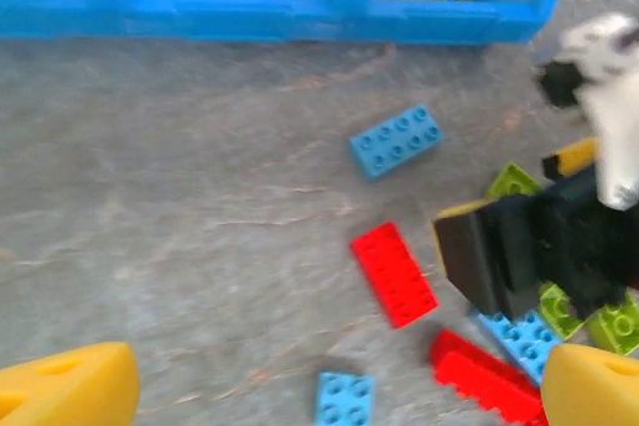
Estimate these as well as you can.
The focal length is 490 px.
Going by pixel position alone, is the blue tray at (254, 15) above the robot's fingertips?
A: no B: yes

B

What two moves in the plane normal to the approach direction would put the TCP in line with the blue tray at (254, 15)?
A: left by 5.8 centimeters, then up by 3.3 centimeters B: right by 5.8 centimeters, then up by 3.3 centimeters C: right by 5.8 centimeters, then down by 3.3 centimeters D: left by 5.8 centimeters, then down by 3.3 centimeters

A

